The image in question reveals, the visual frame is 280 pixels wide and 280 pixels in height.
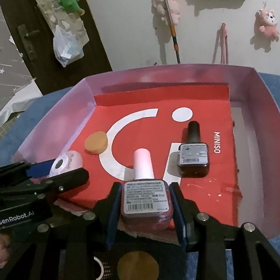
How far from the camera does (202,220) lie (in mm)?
70

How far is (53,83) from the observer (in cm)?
88.7

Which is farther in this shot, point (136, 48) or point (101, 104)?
point (136, 48)

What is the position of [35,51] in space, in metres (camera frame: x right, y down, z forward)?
(-0.642, -0.546, 0.706)

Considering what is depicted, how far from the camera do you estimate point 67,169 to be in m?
0.163

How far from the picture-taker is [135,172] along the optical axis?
128mm

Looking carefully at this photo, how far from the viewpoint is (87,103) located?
0.317 meters

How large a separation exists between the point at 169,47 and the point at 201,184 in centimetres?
130.6

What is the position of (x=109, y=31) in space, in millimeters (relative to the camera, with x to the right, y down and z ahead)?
(-287, -984, 1183)

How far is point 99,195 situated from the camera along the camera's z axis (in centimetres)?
18.2

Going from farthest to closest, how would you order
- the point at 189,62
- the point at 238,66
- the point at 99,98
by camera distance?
the point at 189,62
the point at 99,98
the point at 238,66

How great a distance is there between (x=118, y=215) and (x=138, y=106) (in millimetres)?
221

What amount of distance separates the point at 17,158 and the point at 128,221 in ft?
0.657

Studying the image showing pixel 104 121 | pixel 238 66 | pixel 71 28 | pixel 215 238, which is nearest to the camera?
pixel 215 238

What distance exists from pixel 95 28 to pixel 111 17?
0.188m

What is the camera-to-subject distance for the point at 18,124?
18.11 inches

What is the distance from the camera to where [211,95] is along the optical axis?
233 mm

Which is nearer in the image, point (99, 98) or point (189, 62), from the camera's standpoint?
point (99, 98)

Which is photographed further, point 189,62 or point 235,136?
point 189,62

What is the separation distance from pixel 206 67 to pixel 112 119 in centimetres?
18.3

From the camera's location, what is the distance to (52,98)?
493 mm

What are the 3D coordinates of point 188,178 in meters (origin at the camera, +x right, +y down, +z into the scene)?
(0.053, 0.042, 0.167)

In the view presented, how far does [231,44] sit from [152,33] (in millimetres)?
640
